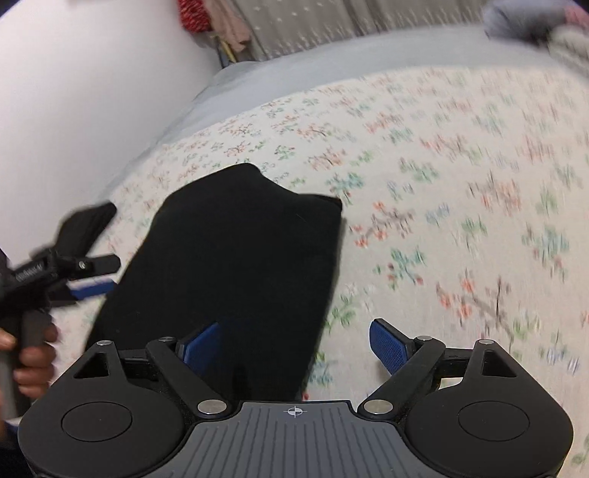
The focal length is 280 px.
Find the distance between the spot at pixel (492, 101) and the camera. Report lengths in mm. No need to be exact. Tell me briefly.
289 mm from the camera.

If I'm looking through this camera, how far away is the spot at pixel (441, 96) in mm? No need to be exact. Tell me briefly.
Maybe 341 mm.

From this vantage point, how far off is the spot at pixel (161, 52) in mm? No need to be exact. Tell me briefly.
1640 mm.

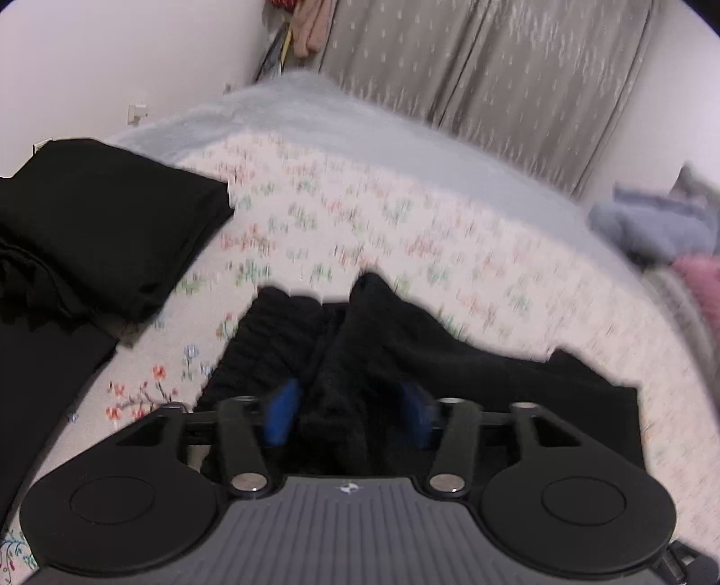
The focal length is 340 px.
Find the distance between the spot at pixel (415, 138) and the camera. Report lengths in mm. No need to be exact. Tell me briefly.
902 mm from the camera.

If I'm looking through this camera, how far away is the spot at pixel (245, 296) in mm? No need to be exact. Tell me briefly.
Maybe 274 mm.

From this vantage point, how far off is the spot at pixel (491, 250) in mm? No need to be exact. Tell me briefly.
481 mm.

